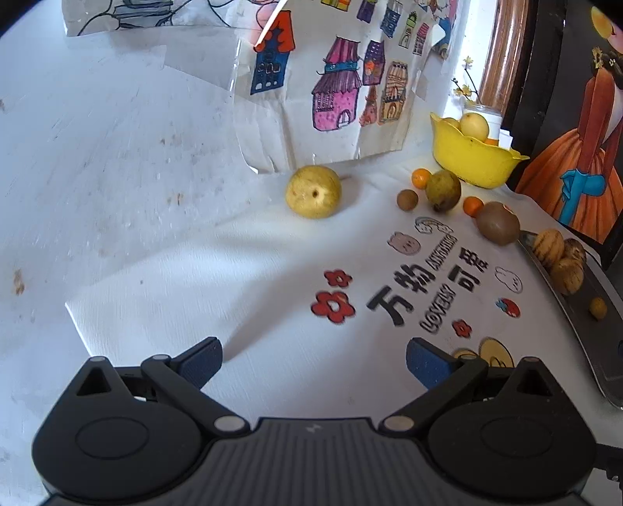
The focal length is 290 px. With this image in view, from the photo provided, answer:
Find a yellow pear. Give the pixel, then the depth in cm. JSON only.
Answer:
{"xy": [314, 191], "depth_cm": 25.2}

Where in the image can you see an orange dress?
(576,156)

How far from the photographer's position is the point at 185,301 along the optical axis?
0.598 ft

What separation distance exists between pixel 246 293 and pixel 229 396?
7.8 centimetres

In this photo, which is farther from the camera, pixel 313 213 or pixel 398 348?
pixel 313 213

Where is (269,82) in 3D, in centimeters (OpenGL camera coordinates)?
(-3.8, 16.2, -20.9)

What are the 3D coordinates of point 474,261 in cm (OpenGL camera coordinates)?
(17.7, 0.9, -28.4)

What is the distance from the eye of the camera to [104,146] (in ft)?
0.459

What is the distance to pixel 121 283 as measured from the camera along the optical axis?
17.9 cm

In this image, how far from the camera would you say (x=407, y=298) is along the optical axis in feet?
0.728

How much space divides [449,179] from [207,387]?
362mm

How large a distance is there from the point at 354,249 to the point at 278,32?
0.208 m

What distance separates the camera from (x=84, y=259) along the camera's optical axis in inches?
6.48

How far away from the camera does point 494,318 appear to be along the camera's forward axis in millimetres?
219

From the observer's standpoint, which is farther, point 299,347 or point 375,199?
point 375,199

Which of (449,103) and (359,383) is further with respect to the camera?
(449,103)

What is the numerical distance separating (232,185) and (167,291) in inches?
4.55

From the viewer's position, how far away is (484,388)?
0.268 ft

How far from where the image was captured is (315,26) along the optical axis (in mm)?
195
